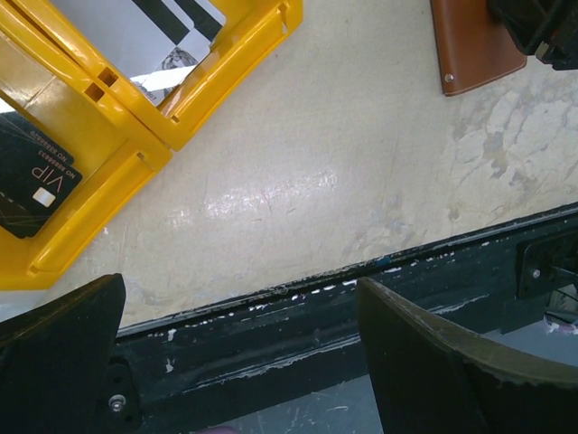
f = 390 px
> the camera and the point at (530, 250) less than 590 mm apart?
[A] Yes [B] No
A
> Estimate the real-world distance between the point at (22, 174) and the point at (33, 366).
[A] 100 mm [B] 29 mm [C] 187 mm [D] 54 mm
C
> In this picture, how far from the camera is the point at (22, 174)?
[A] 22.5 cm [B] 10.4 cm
A
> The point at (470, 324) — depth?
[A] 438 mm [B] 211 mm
A
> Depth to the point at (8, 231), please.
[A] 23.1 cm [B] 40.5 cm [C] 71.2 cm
A
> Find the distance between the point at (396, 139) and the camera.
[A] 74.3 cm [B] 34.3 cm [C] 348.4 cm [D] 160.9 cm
B
